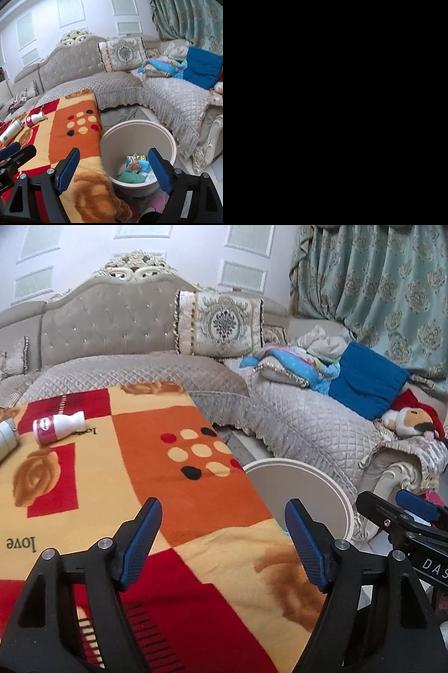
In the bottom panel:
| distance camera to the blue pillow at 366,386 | 36.6 inches |
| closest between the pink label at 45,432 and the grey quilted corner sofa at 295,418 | the pink label |
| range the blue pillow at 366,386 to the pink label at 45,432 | 51.7 inches |
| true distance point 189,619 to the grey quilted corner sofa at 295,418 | 36.2 inches |
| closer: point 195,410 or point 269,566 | point 269,566 |
